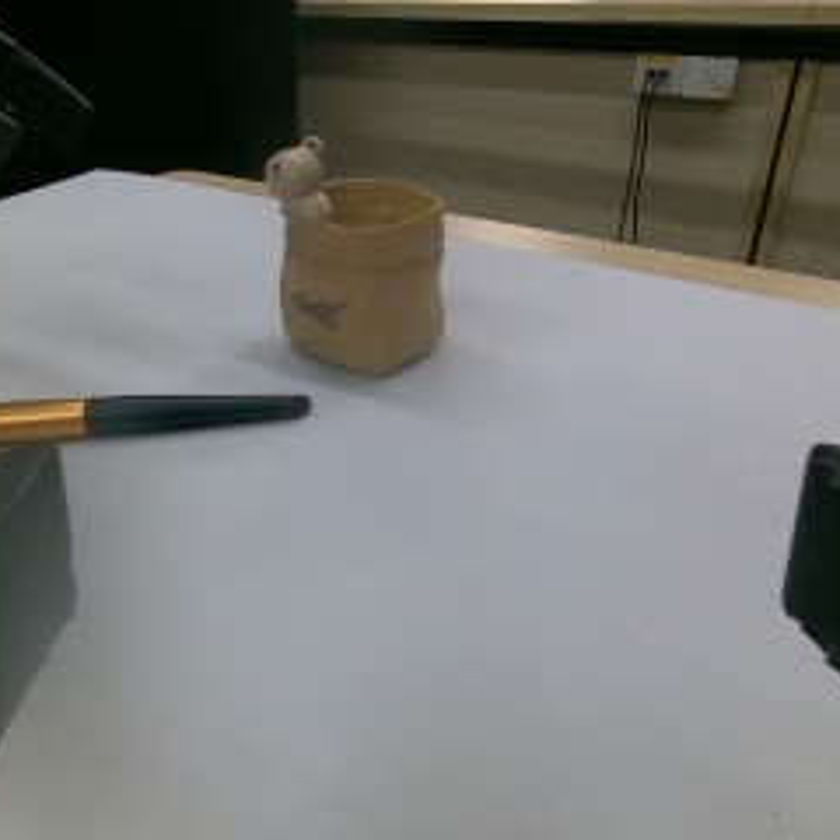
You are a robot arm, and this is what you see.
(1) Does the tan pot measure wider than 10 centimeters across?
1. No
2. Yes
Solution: 1
